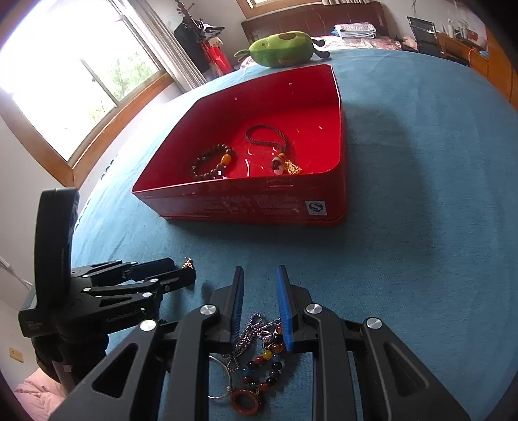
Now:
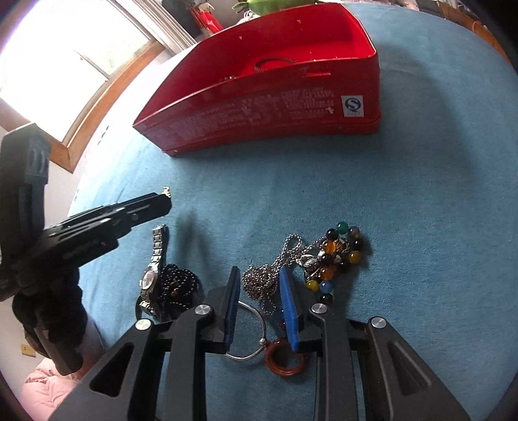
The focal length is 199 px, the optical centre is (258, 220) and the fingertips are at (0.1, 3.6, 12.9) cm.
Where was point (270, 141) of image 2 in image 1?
[248, 226]
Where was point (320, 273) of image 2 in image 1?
[272, 347]
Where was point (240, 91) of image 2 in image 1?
[220, 191]
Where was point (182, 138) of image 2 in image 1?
[174, 211]
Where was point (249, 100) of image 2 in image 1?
[227, 197]
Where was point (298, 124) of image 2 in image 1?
[269, 217]
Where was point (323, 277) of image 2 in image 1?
[274, 351]
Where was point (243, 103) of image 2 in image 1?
[222, 198]
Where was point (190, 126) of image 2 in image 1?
[180, 205]
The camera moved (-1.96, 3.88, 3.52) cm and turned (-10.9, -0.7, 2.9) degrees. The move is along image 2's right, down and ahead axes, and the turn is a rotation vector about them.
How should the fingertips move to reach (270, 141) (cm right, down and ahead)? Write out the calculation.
Same point in image 1: (248, 226)
Lens distortion: too large to triangulate
Estimated depth ≈ 16.7 cm
Right of the camera ≈ 1.1 cm
Down from the camera ≈ -7.1 cm
Offset = (right, down, depth) − fingertips = (1.1, -7.1, 16.7) − (0.1, 3.6, 12.9) = (1.0, -10.7, 3.8) cm
Between the fingers? no
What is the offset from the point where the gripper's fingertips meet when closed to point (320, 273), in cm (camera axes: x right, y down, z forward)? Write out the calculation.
Same point in image 1: (272, 347)
Lens distortion: significant, but it mostly cancels in the depth
Corrected for the turn = (272, 347) rotated by (10.9, 0.7, -2.9) degrees = (278, 298)
Disparity in x = 278 − 320 = -42 px
Pixels from centre = 278 − 258 = 20 px
Depth = (focal length × move right − pixels from centre × move ahead) / disparity = (199 × (-1.96) − 20 × 3.52) / (-42) = (-390.04 − 70.4) / (-42) = -460.44 / (-42) = 11.0 cm
Right of the camera ≈ 3.6 cm
Down from the camera ≈ 3.1 cm
Offset = (right, down, depth) − fingertips = (3.6, 3.1, 11.0) − (0.1, 3.6, 12.9) = (3.5, -0.5, -1.9) cm
Between the fingers? maybe
